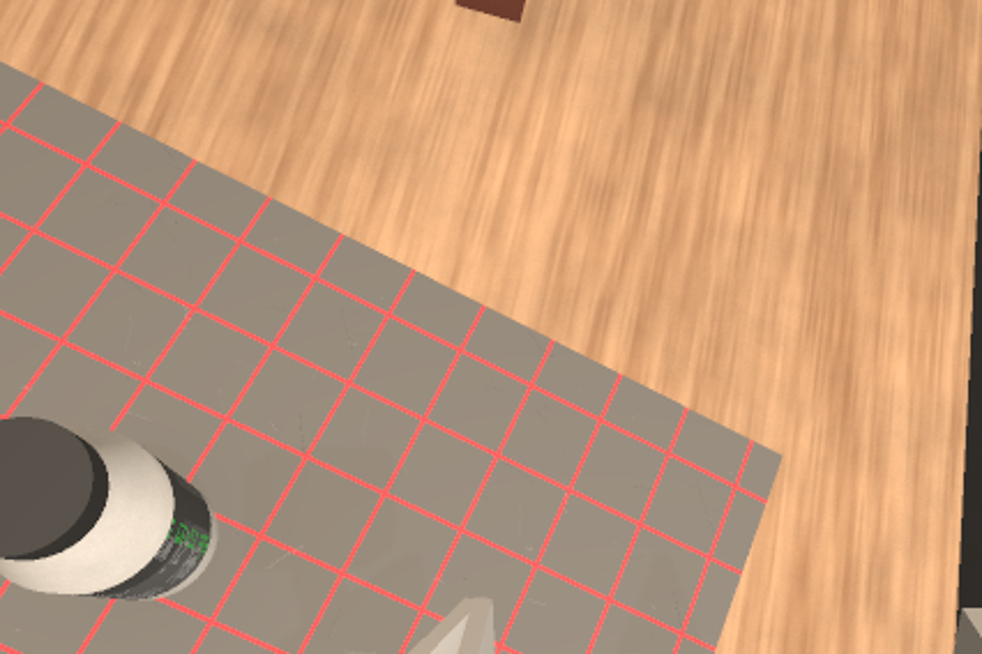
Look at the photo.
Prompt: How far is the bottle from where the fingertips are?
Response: About 141mm.

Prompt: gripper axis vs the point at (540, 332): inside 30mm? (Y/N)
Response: N.

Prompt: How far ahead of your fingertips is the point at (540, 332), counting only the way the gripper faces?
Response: About 212mm.

